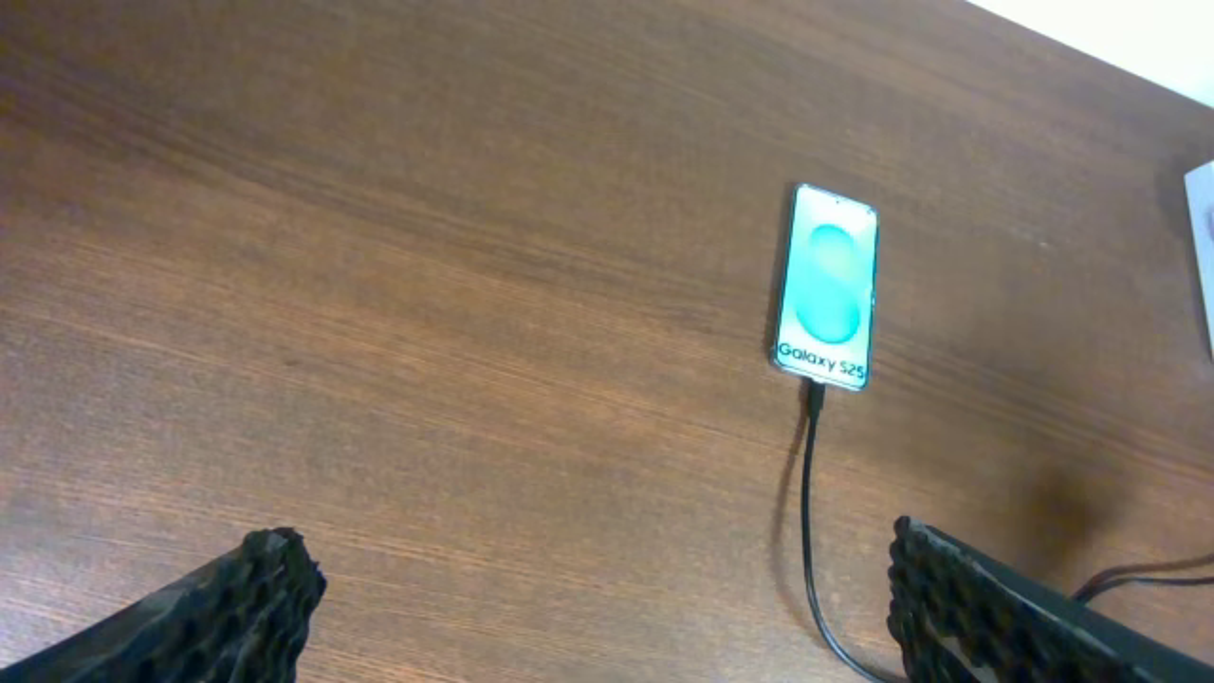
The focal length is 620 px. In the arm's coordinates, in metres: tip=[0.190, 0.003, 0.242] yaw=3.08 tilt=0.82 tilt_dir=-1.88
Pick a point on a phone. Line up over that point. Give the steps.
Phone: at (824, 332)
Going straight down, the gripper lands at: (483, 553)
Gap right in the image ≈ 0.216 m
Gap up in the image ≈ 0.146 m
Image right, in the arm's axes = (cos(yaw), sin(yaw)) = (cos(3.08), sin(3.08)) = (-0.998, 0.062)
Image up, in the arm's axes = (-sin(yaw), cos(yaw)) = (-0.062, -0.998)
Move = gap right × image right + gap up × image up = 0.216 × (-0.998, 0.062) + 0.146 × (-0.062, -0.998) = (-0.225, -0.132) m
New position = tip + move = (0.190, 0.003) + (-0.225, -0.132) = (-0.035, -0.129) m
Length of the move = √((-0.225)² + (-0.132)²) = 0.261 m
Lined up already (within 0.02 m)? 0.261 ≥ 0.02, so no
